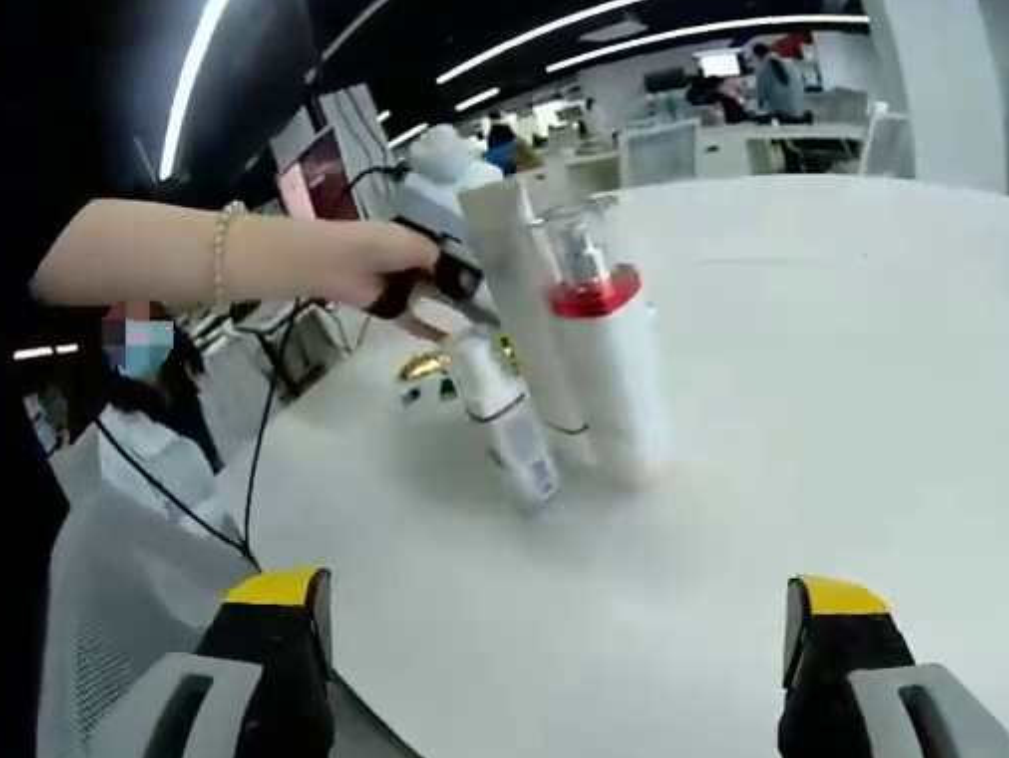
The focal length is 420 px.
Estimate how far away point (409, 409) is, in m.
0.421
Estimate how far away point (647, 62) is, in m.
4.113
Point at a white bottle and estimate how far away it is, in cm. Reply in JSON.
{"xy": [603, 314], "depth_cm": 18.6}
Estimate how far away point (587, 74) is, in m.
4.352
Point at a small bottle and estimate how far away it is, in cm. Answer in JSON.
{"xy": [491, 393], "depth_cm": 21.1}
